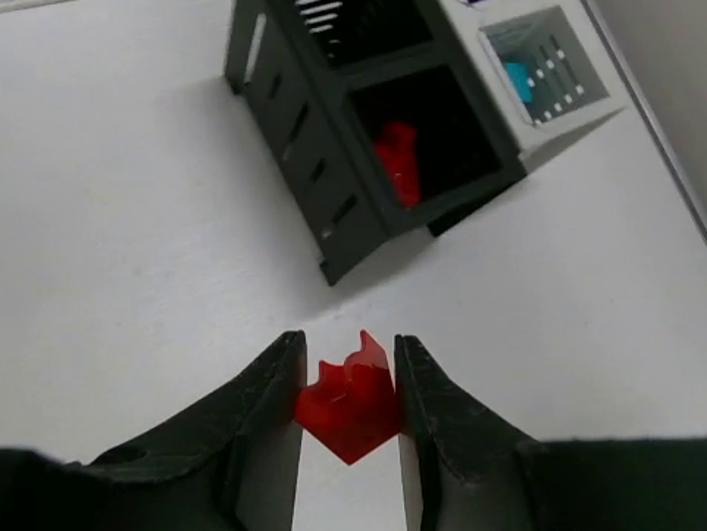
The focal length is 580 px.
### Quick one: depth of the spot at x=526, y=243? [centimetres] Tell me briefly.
In camera coordinates, the spot at x=526, y=243 has a depth of 50.1 cm.

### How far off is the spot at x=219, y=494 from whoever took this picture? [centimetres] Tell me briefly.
Along the camera's viewing axis, the spot at x=219, y=494 is 7.0 cm out.

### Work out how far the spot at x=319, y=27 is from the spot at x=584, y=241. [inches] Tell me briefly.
The spot at x=319, y=27 and the spot at x=584, y=241 are 11.7 in apart.

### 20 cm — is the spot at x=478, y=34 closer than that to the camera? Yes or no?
No.

